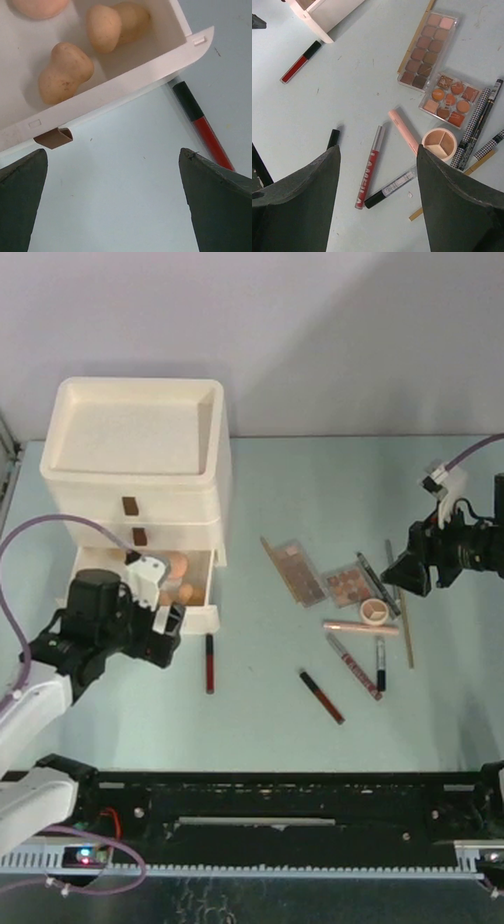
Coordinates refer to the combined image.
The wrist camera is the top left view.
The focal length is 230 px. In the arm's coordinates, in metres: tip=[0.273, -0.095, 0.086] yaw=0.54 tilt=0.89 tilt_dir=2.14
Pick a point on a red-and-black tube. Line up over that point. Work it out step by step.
Red-and-black tube: at (201, 126)
Going straight down, the gripper lands at: (115, 144)
Gap right in the image ≈ 0.081 m
Gap up in the image ≈ 0.019 m
Image right, in the arm's axes = (cos(yaw), sin(yaw)) = (cos(0.54), sin(0.54)) = (0.858, 0.514)
Image up, in the arm's axes = (-sin(yaw), cos(yaw)) = (-0.514, 0.858)
Move = gap right * image right + gap up * image up = 0.081 * (0.858, 0.514) + 0.019 * (-0.514, 0.858) = (0.060, 0.058) m
Goal = tip + move = (0.273, -0.095) + (0.060, 0.058) = (0.333, -0.037) m
Length of the move = sqrt(0.060^2 + 0.058^2) = 0.083 m
Already lined up (within 0.02 m)? 0.083 >= 0.02, so no
